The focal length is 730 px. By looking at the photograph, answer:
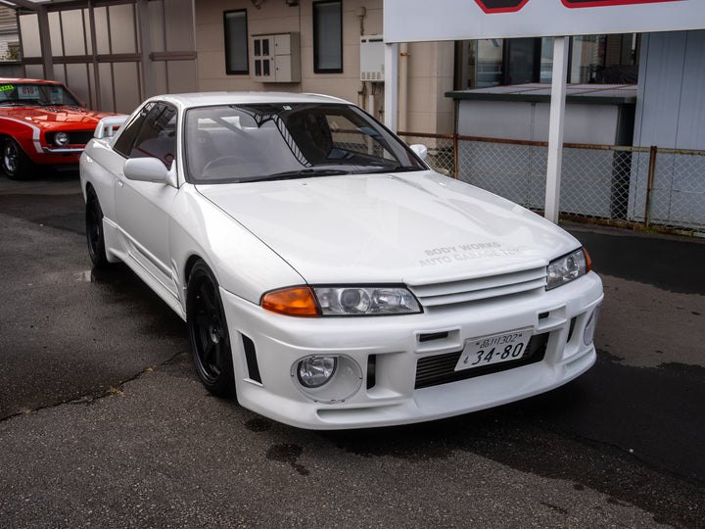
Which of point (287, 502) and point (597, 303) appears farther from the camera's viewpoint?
point (597, 303)

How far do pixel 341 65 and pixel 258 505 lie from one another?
993 cm

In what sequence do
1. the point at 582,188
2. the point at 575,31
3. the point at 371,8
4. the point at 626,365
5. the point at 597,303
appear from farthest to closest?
1. the point at 371,8
2. the point at 582,188
3. the point at 575,31
4. the point at 626,365
5. the point at 597,303

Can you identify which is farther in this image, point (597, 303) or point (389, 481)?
point (597, 303)

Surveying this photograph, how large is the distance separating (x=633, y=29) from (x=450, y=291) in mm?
3847

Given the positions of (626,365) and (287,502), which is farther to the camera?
(626,365)

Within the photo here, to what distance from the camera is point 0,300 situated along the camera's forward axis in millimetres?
5352

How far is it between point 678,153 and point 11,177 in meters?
9.60

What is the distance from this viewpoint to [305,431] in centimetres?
331

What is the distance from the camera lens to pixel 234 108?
4.49m

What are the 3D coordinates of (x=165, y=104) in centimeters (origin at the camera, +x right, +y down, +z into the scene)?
(-123, -105, 483)

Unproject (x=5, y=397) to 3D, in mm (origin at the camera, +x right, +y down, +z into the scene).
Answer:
(-1756, 671, 3717)

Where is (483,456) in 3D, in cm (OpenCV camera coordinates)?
(55, 81, 309)

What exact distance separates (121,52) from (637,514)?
15.6 metres

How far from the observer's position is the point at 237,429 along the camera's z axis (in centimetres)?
332

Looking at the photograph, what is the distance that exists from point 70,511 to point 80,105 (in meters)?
11.0

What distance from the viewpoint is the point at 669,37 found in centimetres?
693

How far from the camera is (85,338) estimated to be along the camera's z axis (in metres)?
4.55

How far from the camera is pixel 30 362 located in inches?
164

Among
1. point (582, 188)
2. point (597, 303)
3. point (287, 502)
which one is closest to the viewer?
point (287, 502)

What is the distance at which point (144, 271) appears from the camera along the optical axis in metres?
4.73

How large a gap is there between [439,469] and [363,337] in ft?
2.13

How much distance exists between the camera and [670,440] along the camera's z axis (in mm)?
3236
